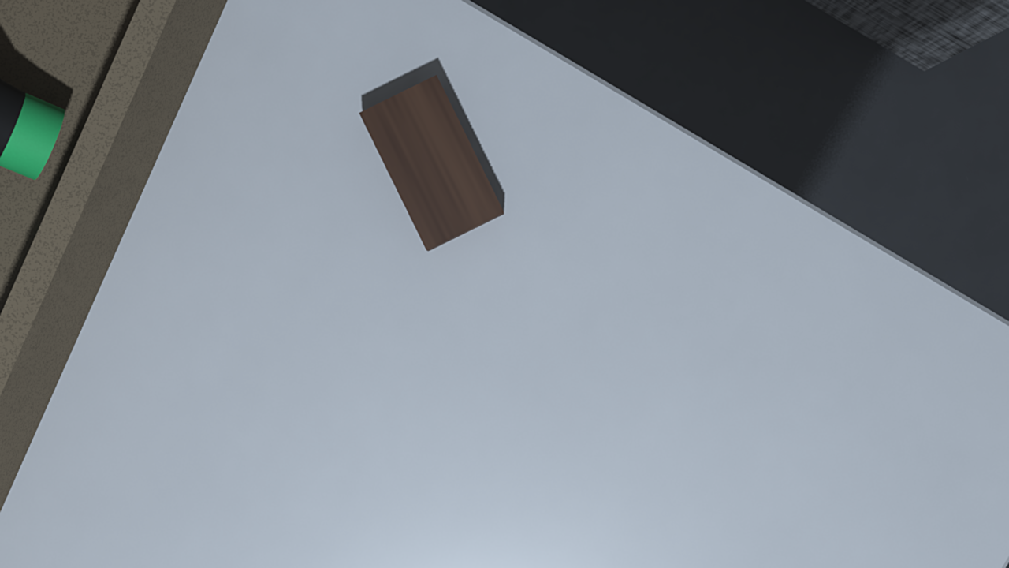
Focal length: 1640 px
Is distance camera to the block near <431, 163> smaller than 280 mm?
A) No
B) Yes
A
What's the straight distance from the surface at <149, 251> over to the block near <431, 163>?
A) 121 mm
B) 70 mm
A
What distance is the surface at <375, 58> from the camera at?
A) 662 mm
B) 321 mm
A
